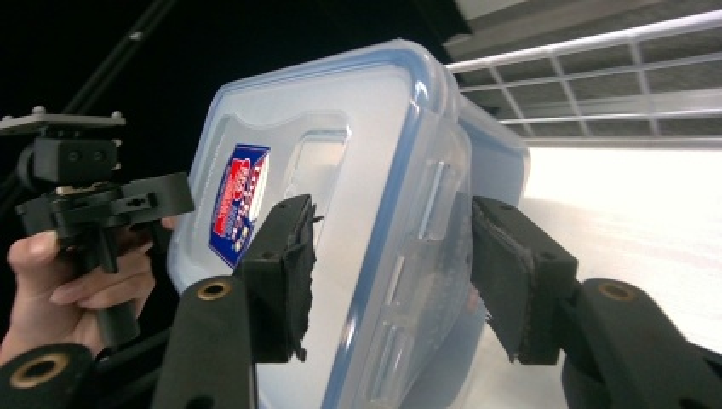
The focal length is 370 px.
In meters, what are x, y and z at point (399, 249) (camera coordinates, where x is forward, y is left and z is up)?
(0.091, -0.010, -0.011)

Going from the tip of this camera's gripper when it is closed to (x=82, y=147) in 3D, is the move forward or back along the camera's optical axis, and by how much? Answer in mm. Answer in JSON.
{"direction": "forward", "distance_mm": 139}

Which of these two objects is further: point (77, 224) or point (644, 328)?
point (77, 224)

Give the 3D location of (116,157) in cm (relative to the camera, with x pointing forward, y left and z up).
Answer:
(27.3, 18.1, 3.4)

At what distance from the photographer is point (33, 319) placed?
24.3cm

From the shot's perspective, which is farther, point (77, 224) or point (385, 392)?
point (77, 224)

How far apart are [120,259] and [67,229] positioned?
0.049 m

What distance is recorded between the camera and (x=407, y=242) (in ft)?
0.301

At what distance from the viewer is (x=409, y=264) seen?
93 mm

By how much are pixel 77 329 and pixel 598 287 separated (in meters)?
0.320

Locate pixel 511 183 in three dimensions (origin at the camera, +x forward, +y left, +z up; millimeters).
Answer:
(163, -67, 9)

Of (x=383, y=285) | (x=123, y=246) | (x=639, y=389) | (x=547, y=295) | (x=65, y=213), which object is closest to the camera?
(x=639, y=389)

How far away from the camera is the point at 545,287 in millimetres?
69

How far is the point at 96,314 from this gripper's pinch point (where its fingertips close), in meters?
0.252

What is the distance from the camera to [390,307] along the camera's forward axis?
0.092 m

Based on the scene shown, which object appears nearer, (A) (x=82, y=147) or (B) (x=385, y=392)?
(B) (x=385, y=392)

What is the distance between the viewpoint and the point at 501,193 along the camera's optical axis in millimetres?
161

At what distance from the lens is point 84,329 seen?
0.260m

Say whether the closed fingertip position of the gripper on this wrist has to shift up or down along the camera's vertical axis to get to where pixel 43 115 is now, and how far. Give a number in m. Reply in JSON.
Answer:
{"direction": "up", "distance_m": 0.064}

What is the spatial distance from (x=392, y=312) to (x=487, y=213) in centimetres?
3.4

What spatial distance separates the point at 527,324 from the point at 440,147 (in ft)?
0.152

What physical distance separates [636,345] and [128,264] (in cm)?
28.3

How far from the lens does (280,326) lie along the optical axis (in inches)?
2.93

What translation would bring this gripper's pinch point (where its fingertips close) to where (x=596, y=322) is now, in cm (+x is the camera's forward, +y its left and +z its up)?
(-5.4, -2.8, -1.2)

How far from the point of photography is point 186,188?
0.707ft

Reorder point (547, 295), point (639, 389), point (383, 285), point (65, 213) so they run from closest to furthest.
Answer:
point (639, 389), point (547, 295), point (383, 285), point (65, 213)
